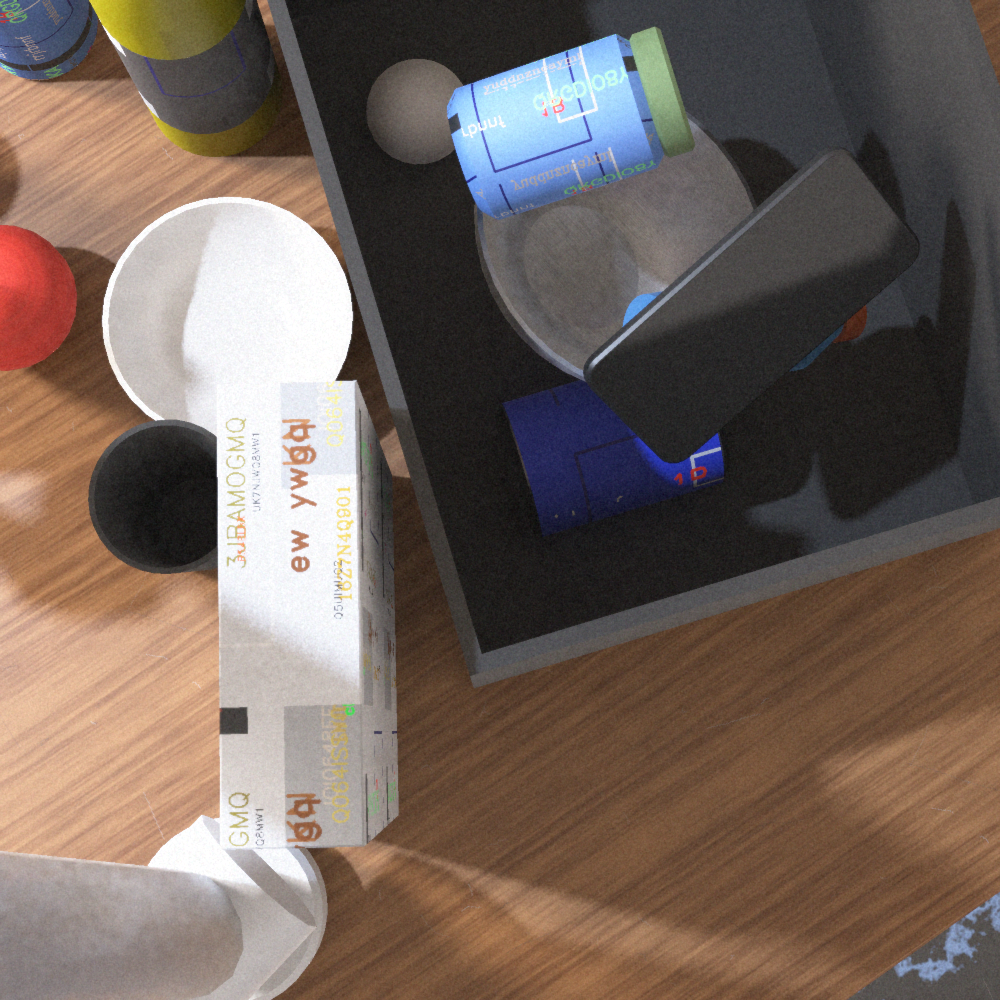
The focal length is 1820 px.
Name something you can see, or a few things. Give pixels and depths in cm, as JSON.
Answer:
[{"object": "cup", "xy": [159, 497], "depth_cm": 99.3}, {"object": "can", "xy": [590, 460], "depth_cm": 93.2}]

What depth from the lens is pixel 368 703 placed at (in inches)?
29.86

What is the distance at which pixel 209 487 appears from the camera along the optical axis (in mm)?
1001

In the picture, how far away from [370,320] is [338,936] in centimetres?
36.2

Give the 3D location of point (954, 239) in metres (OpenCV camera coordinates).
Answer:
(0.226, -0.129, 0.905)

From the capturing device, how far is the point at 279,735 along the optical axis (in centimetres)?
71.7

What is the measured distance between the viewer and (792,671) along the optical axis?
99.5cm

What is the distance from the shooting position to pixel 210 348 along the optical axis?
101.1 cm

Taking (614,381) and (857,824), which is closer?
(614,381)

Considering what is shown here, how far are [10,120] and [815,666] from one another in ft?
1.786

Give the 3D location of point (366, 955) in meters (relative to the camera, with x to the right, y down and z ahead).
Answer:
(-0.071, 0.243, 0.974)

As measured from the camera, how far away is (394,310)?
1.016 m

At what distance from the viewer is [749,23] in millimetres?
1038

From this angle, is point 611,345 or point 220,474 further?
point 611,345

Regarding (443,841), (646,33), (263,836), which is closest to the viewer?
(263,836)

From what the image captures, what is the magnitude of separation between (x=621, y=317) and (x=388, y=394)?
21.6cm

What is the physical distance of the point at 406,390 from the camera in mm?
1010

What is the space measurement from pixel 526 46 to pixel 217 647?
380 mm
